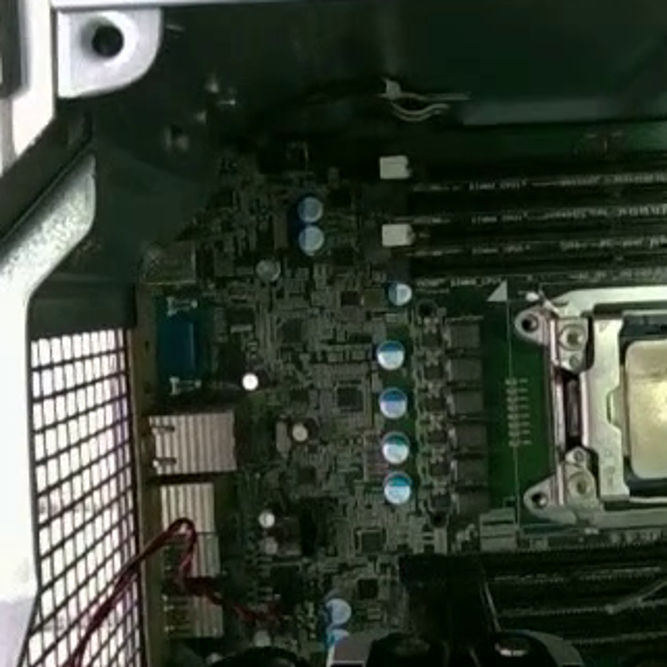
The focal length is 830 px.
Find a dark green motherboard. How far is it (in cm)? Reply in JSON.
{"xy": [335, 310], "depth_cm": 26.1}
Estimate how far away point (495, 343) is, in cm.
26.2
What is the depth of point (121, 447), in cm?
21.5
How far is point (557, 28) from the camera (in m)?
0.145
